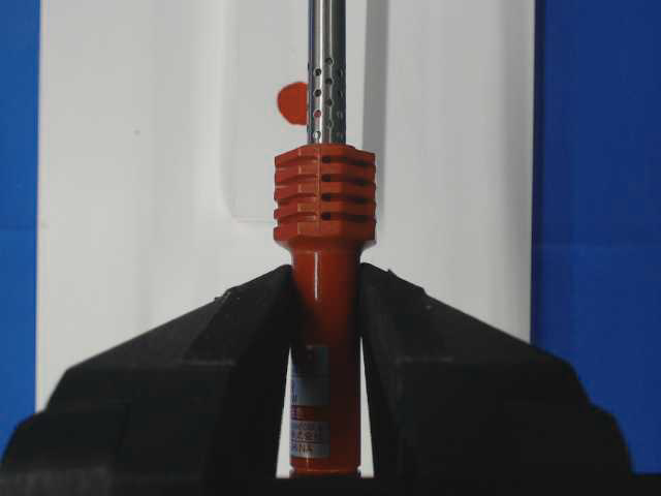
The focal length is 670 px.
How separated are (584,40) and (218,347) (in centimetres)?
30.1

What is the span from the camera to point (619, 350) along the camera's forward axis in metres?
0.33

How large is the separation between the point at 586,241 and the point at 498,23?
0.11m

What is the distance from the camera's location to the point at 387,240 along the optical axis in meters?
0.31

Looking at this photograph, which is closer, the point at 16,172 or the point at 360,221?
the point at 360,221

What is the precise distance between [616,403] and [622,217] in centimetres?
9.1

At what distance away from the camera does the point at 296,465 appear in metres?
0.15

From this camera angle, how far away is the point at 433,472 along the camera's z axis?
0.07 m

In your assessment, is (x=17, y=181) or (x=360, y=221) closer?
(x=360, y=221)

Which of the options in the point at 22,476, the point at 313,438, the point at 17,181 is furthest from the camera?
the point at 17,181

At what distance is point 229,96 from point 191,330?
218mm

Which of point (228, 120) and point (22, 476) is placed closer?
point (22, 476)

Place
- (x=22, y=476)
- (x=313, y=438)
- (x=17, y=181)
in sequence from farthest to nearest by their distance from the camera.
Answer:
(x=17, y=181) → (x=313, y=438) → (x=22, y=476)

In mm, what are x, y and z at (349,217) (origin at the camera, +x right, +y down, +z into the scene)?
(5, -9, 153)

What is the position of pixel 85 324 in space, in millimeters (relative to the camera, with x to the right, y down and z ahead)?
(-106, 30, 294)

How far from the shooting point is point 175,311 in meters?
0.30

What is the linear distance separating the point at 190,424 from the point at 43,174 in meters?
0.25

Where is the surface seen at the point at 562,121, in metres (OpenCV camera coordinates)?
(0.115, -0.066, 0.327)

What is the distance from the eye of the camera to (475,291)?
31.6cm

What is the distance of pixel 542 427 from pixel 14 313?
0.27 meters

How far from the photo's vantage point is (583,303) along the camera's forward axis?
326mm

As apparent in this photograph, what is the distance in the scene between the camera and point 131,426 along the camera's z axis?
0.238ft

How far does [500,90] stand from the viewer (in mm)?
320
